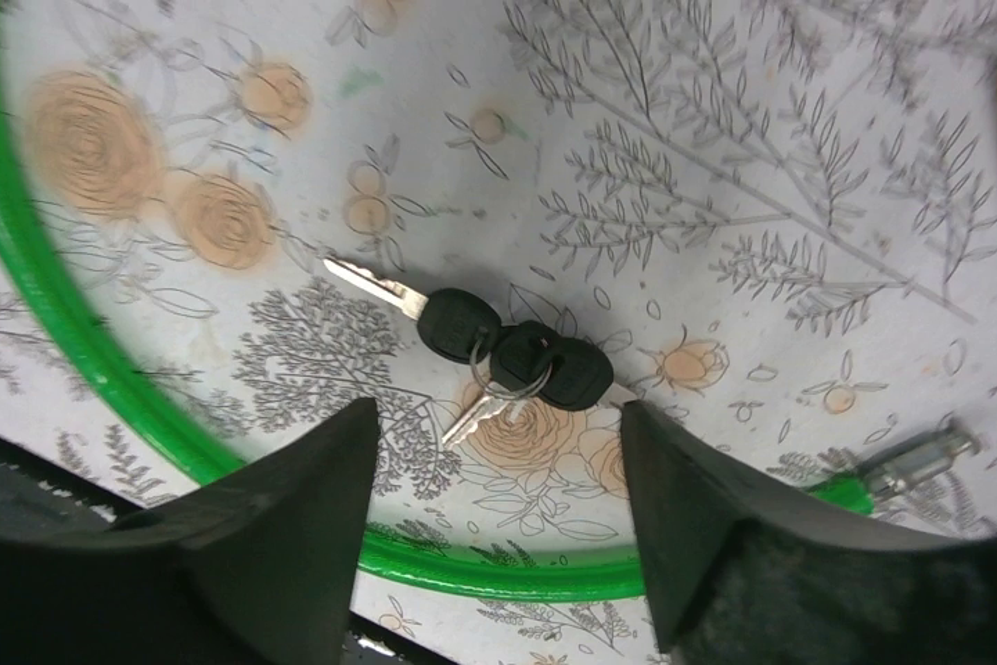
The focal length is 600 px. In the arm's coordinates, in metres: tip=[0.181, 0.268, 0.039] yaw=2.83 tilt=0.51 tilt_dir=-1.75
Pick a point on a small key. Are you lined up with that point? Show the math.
Small key: at (459, 322)
Going straight down, the gripper lands at: (507, 366)
Offset right in the picture ≈ -0.014 m
Offset up in the picture ≈ 0.013 m
Picture right, in the arm's axes = (cos(yaw), sin(yaw)) = (cos(2.83), sin(2.83)) = (-0.952, 0.307)
Picture up, in the arm's axes = (-sin(yaw), cos(yaw)) = (-0.307, -0.952)
Move = offset right × picture right + offset up × picture up = -0.014 × (-0.952, 0.307) + 0.013 × (-0.307, -0.952) = (0.009, -0.017) m
Target = tip + move = (0.181, 0.268) + (0.009, -0.017) = (0.190, 0.251) m
Distance to move = √(0.009² + (-0.017)²) = 0.019 m
Lined up (within 0.02 m)? 0.019 < 0.02, so yes
